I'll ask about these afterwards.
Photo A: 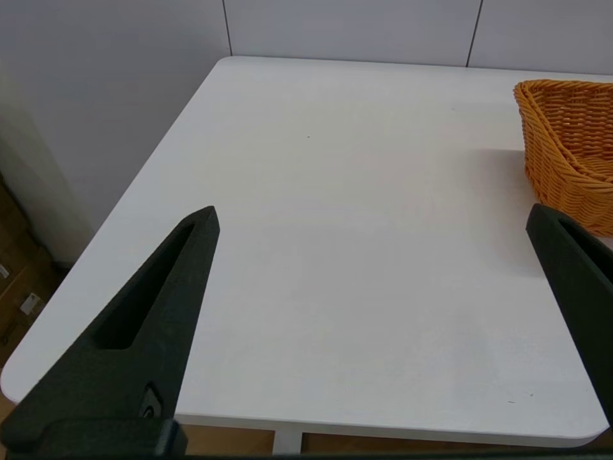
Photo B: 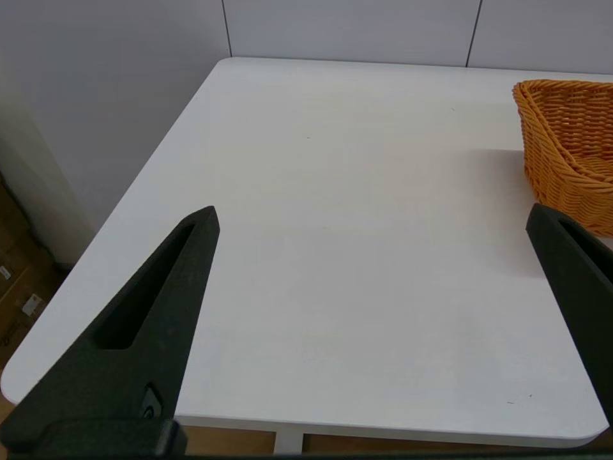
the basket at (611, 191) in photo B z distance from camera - 304 millimeters
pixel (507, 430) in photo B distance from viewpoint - 254 millimeters
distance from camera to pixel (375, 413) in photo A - 267 millimeters
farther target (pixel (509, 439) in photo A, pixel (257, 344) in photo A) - pixel (257, 344) in photo A
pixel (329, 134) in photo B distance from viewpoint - 519 millimeters
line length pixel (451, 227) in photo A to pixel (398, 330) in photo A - 136 millimeters
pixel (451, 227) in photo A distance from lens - 393 millimeters
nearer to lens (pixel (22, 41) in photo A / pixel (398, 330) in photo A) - pixel (398, 330) in photo A
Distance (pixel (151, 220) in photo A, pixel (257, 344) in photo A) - 177 millimeters
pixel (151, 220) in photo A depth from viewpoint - 409 millimeters
